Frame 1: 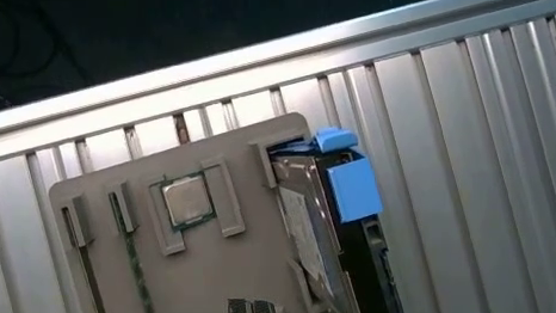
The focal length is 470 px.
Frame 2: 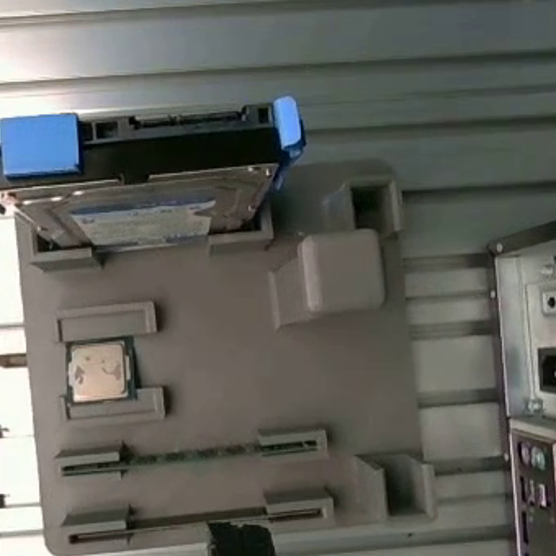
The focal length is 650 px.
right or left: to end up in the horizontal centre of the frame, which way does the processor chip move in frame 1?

right

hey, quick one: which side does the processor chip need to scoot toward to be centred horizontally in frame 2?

right

